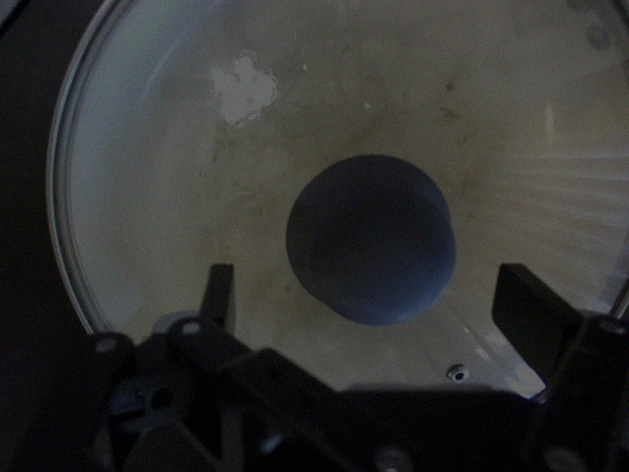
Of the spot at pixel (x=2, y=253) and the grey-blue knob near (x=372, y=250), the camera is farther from the spot at pixel (x=2, y=253).
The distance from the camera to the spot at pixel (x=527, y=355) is fifteen centimetres.
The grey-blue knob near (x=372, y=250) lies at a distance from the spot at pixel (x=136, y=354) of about nine centimetres.
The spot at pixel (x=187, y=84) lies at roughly twenty-five centimetres from the camera.
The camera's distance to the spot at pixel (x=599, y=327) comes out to twelve centimetres.
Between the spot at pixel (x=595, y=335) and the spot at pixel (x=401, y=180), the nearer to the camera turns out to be the spot at pixel (x=595, y=335).
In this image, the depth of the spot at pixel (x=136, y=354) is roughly eleven centimetres.
